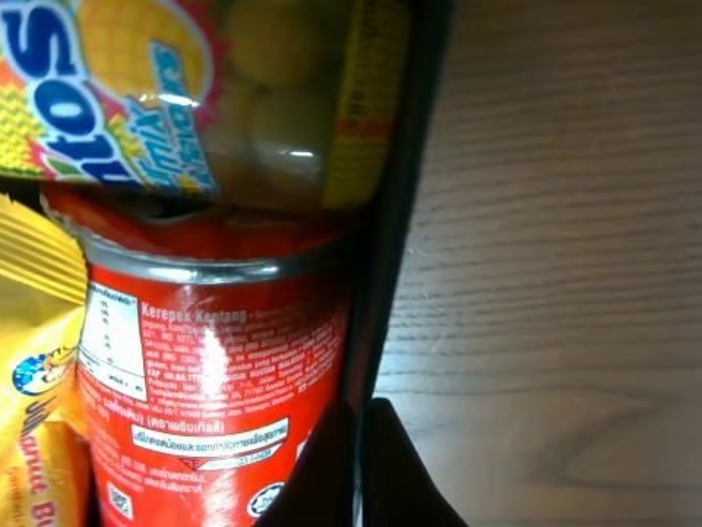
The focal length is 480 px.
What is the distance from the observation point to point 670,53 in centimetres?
13.2

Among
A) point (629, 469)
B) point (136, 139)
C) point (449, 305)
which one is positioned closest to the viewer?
point (136, 139)

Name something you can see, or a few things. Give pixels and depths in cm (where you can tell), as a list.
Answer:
- can [217,382]: 10.1 cm
- wall [391,220]

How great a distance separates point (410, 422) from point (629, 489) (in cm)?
10.9

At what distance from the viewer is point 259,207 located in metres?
0.097

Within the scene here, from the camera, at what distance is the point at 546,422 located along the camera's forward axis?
19.2cm

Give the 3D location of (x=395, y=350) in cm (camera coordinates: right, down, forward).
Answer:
(1.6, 3.2, 17.5)

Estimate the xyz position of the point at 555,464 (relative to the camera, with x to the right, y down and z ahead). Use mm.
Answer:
(88, 87, 203)

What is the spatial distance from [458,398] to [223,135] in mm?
141

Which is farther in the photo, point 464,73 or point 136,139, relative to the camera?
point 464,73

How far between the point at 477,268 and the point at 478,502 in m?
0.119

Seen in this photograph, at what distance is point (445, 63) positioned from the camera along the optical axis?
0.132 meters

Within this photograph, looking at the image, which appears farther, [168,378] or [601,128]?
[601,128]

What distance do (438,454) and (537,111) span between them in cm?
14.0

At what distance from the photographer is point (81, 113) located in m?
0.085

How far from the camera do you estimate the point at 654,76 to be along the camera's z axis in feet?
0.441

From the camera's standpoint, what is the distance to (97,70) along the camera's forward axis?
8.1 centimetres

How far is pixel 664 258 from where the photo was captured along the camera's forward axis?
16.0 centimetres
